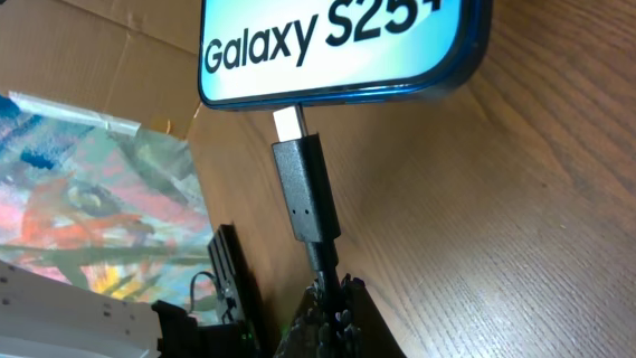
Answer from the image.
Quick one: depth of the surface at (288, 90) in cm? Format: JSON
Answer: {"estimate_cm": 7.6}
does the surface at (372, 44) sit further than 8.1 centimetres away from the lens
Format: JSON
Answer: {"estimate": false}
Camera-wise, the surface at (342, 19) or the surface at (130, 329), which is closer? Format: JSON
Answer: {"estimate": "surface at (342, 19)"}
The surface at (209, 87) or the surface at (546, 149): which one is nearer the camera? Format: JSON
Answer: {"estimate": "surface at (209, 87)"}
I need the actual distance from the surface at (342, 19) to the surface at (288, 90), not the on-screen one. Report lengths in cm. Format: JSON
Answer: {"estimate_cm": 1.7}
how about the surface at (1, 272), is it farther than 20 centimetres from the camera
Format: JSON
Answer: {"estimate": true}
